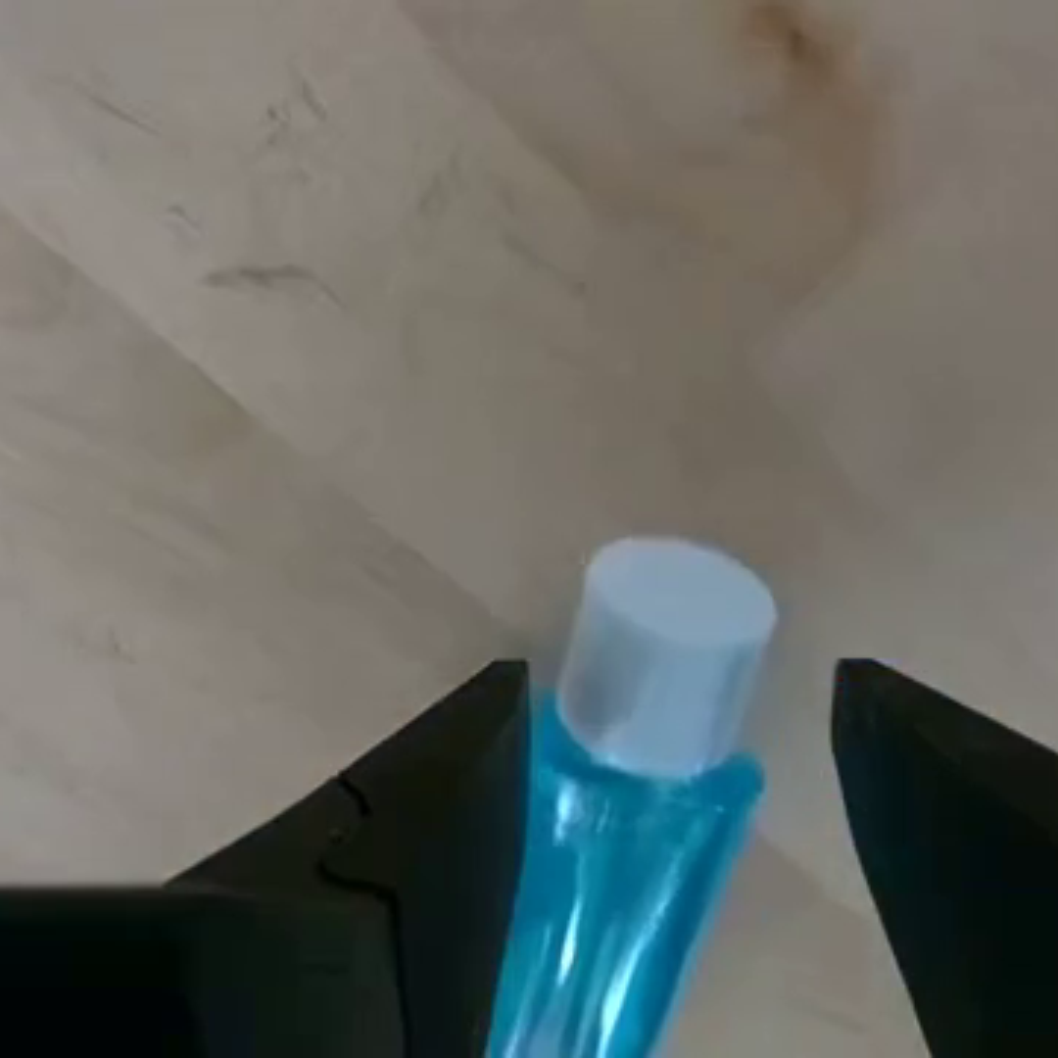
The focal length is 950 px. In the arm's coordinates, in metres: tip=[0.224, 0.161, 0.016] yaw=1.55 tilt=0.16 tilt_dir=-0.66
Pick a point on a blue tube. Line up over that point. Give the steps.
Blue tube: pixel (656, 733)
Going straight down, the gripper lands at: (681, 629)
Offset right in the picture ≈ -0.002 m
Offset up in the picture ≈ -0.015 m
Picture right, in the arm's axes = (cos(yaw), sin(yaw)) = (cos(1.55), sin(1.55)) = (0.021, 1.000)
Picture up, in the arm's axes = (-sin(yaw), cos(yaw)) = (-1.000, 0.021)
Move = offset right × picture right + offset up × picture up = -0.002 × (0.021, 1.000) + (-0.015) × (-1.000, 0.021) = (0.015, -0.002) m
Target = tip + move = (0.224, 0.161) + (0.015, -0.002) = (0.239, 0.159) m
Length of the move = √(0.015² + (-0.002)²) = 0.015 m
Lined up before moving (within 0.02 m)? 0.015 < 0.02, so yes
